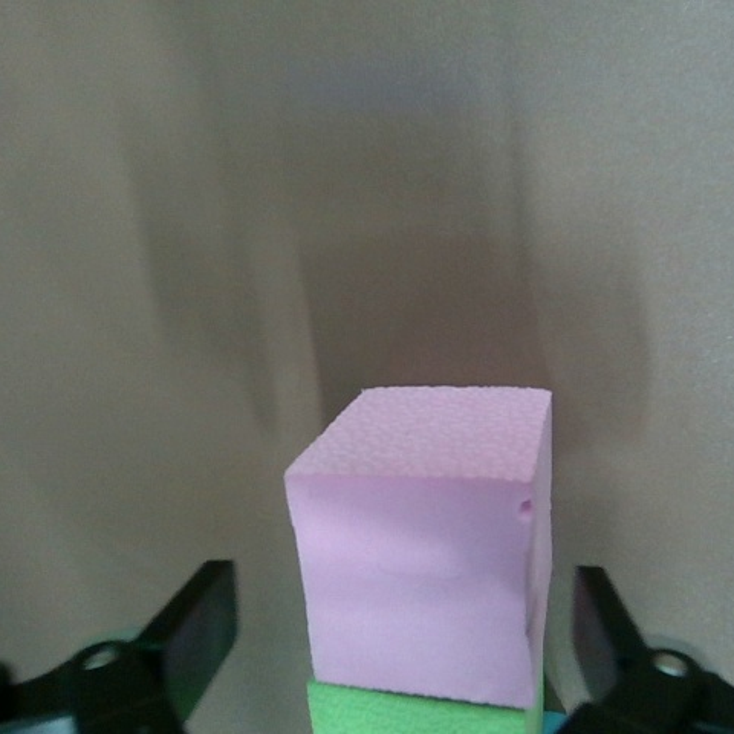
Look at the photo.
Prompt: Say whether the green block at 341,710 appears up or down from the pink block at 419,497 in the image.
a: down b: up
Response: a

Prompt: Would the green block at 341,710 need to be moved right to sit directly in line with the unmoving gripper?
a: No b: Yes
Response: b

